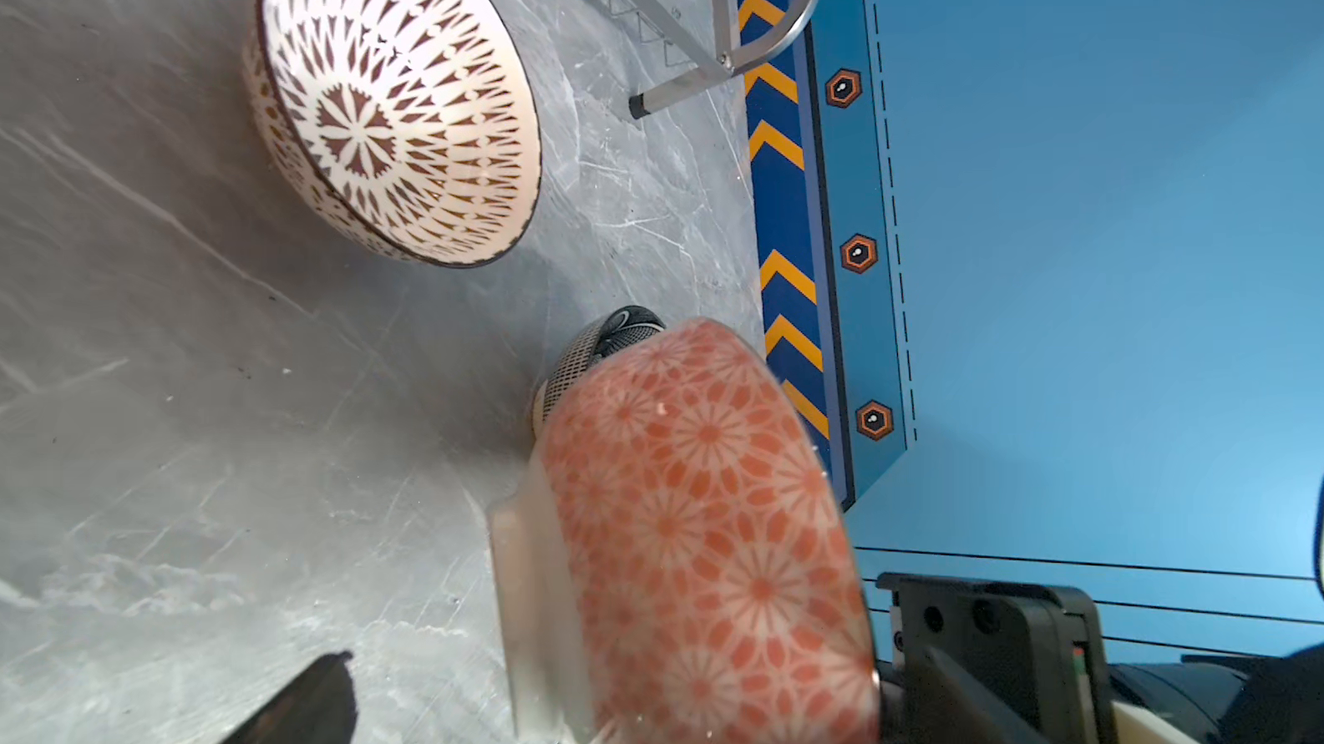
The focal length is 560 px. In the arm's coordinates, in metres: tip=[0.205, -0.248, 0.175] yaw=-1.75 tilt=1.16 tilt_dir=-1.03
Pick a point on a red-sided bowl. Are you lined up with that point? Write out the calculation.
Red-sided bowl: pixel (710, 584)
Where the gripper would land, going straight down: (191, 592)
Error right in the image ≈ 0.005 m
Error up in the image ≈ 0.015 m
Image right, in the arm's axes = (cos(yaw), sin(yaw)) = (cos(-1.75), sin(-1.75)) = (-0.178, -0.984)
Image up, in the arm's axes = (-sin(yaw), cos(yaw)) = (0.984, -0.178)
Move = error right × image right + error up × image up = 0.005 × (-0.178, -0.984) + 0.015 × (0.984, -0.178) = (0.014, -0.008) m
New position = tip + move = (0.205, -0.248) + (0.014, -0.008) = (0.219, -0.256) m
Distance to move = √(0.014² + (-0.008)²) = 0.016 m
Lined up (within 0.02 m)? 0.016 < 0.02, so yes
